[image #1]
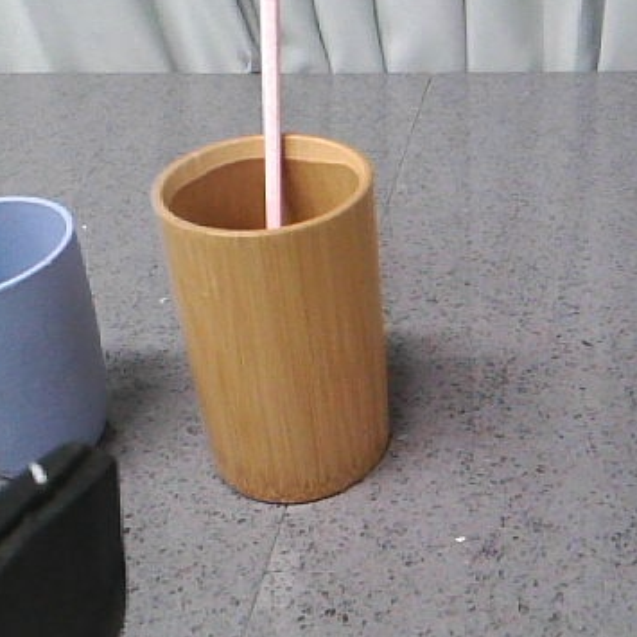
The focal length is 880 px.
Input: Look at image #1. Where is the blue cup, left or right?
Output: left
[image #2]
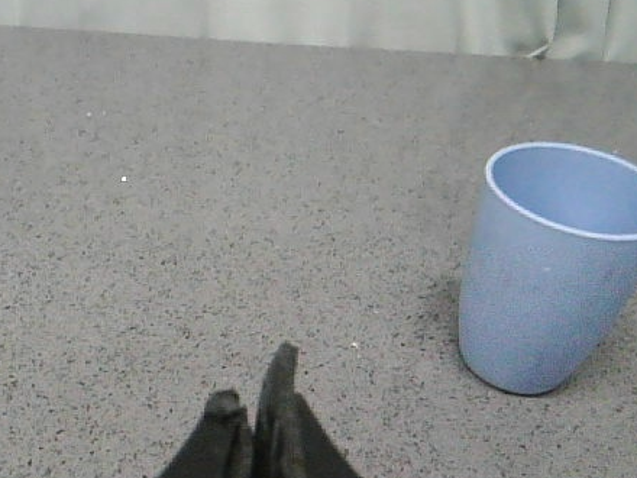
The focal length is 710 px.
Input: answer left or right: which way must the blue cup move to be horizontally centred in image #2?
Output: left
